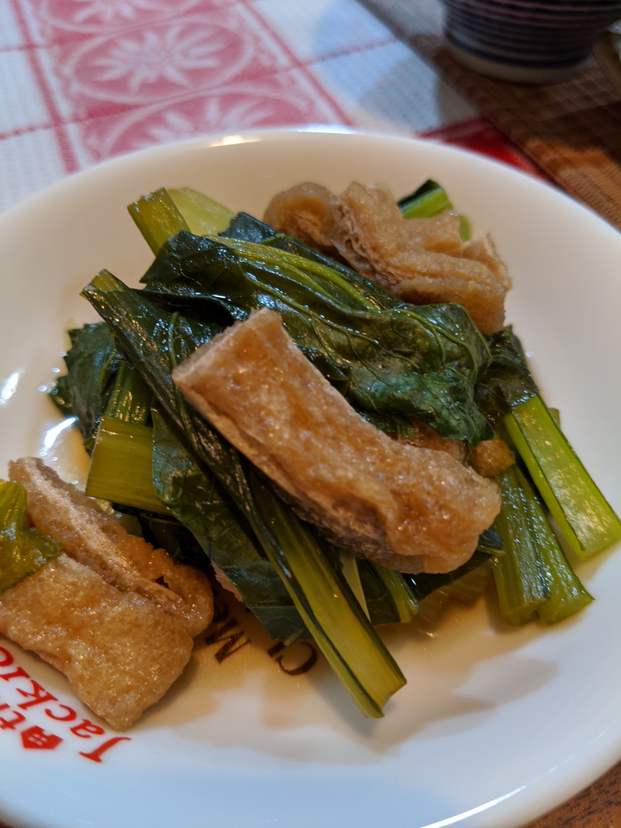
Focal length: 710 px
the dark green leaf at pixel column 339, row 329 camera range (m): 0.136
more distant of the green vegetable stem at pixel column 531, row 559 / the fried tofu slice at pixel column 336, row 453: green vegetable stem
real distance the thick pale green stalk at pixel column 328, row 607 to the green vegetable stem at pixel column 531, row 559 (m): 0.046
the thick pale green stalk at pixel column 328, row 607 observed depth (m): 0.120
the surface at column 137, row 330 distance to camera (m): 0.132
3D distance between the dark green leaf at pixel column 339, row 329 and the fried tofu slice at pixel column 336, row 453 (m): 0.032
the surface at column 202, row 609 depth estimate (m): 0.136
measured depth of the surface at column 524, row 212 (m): 0.187
